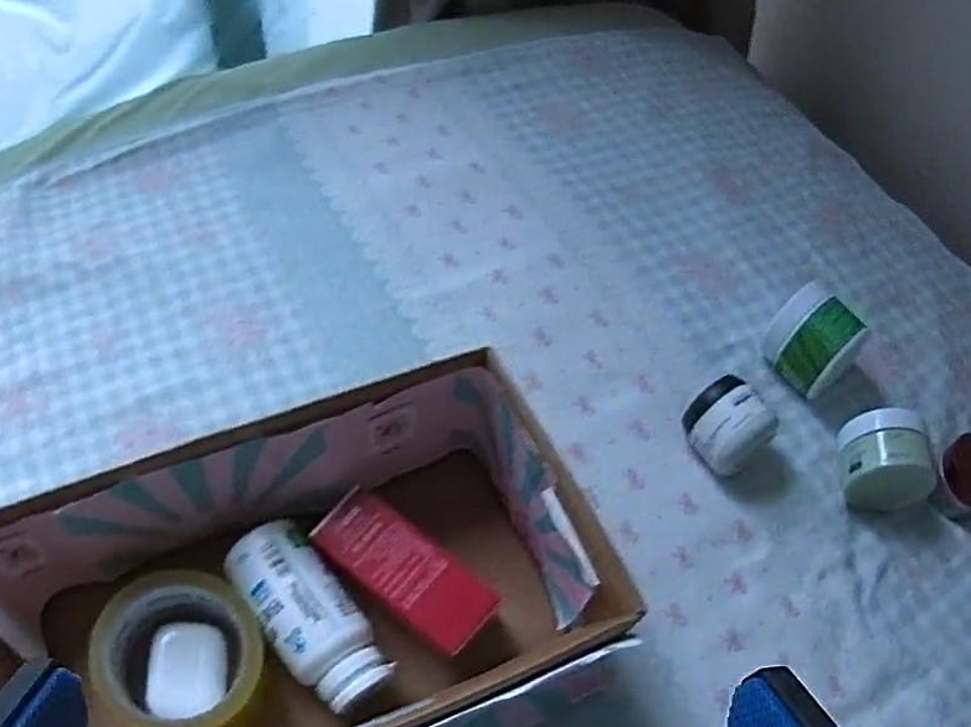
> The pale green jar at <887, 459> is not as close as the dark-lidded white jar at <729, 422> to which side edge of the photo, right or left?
left
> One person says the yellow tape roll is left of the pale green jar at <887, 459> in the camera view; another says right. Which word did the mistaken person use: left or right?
right
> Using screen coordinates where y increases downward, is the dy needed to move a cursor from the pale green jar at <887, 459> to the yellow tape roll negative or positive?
positive
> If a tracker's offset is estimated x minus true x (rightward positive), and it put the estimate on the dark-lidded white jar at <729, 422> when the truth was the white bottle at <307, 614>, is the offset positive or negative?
positive
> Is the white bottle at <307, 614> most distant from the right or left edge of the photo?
right
